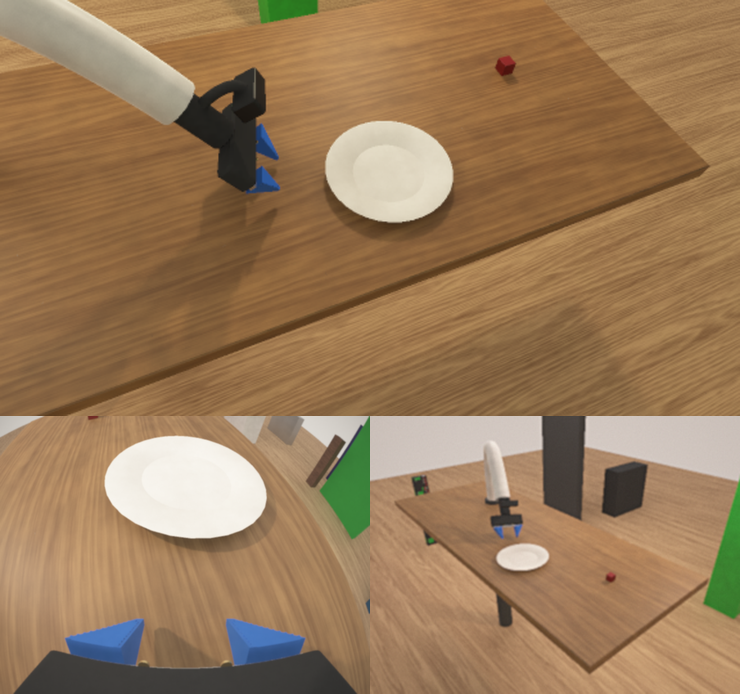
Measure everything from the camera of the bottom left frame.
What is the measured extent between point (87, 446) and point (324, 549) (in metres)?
0.381

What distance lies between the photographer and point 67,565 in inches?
5.51

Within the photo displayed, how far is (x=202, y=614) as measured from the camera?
0.444ft

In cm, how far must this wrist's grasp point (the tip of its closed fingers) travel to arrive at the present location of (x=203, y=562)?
5.8

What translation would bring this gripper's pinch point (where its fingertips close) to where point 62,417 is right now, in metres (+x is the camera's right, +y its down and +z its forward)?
(-0.334, -0.420, 0.202)

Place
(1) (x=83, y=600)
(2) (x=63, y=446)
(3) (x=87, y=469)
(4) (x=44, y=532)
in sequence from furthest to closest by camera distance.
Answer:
(2) (x=63, y=446)
(3) (x=87, y=469)
(4) (x=44, y=532)
(1) (x=83, y=600)

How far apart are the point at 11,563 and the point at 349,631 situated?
37.9 centimetres

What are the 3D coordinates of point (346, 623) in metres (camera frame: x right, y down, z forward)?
(0.183, 0.078, 0.139)

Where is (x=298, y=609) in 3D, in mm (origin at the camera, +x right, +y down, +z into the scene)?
(106, 51, 144)

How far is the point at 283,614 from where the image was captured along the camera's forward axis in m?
0.140

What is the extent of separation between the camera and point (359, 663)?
11.5cm

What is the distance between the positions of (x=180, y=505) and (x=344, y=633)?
0.230m

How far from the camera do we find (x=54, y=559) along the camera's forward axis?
5.53 inches

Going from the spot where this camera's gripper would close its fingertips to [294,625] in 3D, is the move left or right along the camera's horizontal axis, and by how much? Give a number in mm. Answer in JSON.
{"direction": "right", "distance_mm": 99}

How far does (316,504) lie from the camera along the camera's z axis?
1.599 meters

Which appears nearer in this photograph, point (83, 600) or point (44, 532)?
point (83, 600)

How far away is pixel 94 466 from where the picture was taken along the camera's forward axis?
0.682ft

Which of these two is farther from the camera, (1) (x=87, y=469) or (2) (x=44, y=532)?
(1) (x=87, y=469)

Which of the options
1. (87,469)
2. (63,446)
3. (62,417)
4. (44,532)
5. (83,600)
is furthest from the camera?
(62,417)

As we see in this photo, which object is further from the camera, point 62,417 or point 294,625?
point 62,417

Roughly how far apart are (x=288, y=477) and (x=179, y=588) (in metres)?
2.217

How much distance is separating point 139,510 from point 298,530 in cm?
18.3

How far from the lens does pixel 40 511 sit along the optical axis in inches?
6.48

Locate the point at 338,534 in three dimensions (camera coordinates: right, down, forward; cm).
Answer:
(161.5, -21.6, 143.8)

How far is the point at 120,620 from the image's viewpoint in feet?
0.412

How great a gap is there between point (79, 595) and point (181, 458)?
0.205 metres
